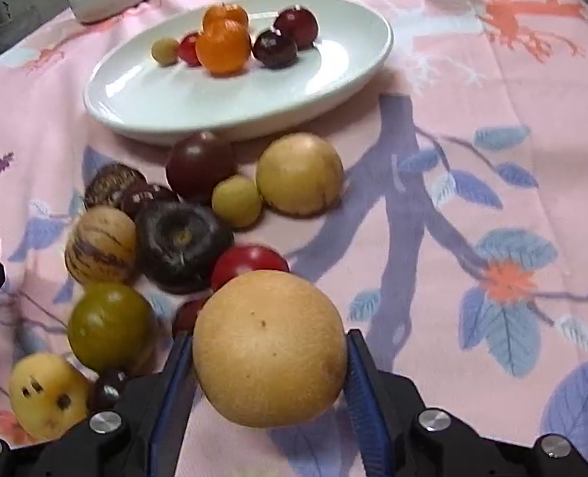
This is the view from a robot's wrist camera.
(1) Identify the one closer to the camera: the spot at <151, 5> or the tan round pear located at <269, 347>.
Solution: The tan round pear located at <269, 347>.
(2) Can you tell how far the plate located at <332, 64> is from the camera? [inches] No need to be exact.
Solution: 12 inches.
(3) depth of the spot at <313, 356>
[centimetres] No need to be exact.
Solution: 10 centimetres.
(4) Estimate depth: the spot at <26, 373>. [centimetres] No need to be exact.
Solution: 13 centimetres.
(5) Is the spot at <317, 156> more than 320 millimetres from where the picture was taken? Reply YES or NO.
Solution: NO.
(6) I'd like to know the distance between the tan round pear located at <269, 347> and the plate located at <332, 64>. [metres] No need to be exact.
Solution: 0.28 metres.
